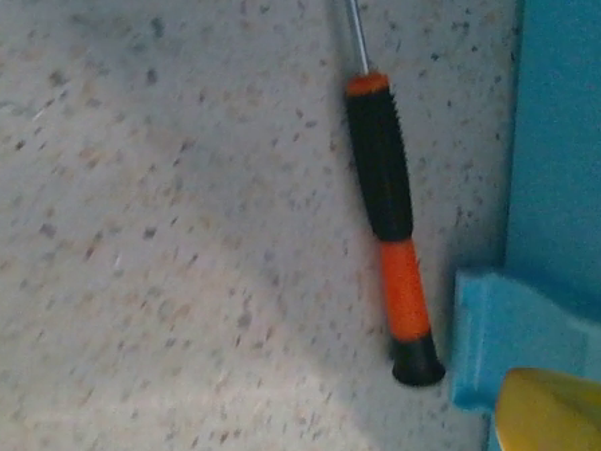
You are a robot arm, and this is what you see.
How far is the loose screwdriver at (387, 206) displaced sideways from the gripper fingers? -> Right by 1.6 inches.
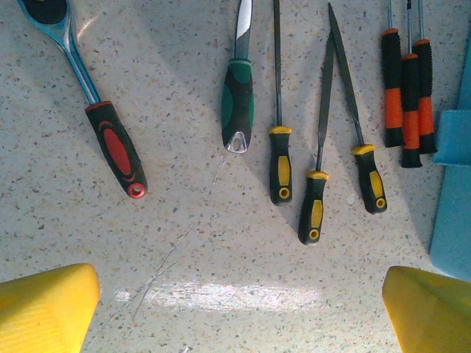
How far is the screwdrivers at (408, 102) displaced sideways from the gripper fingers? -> Right by 5.6 inches.
